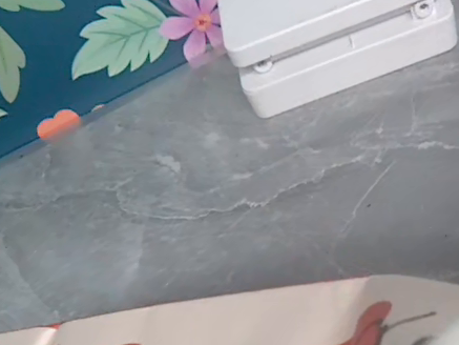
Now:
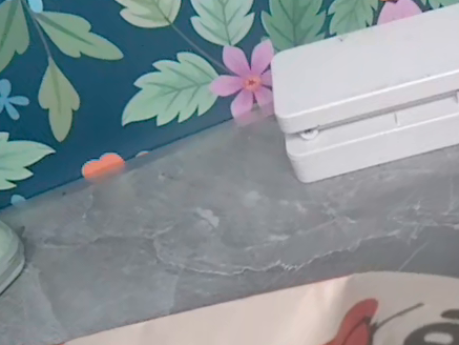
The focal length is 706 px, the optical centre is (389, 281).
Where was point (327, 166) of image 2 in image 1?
[285, 99]
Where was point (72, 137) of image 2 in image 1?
[23, 96]
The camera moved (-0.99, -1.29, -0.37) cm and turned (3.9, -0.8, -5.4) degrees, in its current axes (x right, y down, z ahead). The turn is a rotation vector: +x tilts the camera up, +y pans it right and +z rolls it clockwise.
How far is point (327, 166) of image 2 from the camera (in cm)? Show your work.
In image 1: (285, 99)
Lens distortion: small, but non-square pixels can throw off triangulation
Depth by eye ≈ 46.2 cm
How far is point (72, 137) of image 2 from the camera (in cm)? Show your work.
In image 1: (23, 96)
Lens distortion: small, but non-square pixels can throw off triangulation
Depth by eye ≈ 52.6 cm
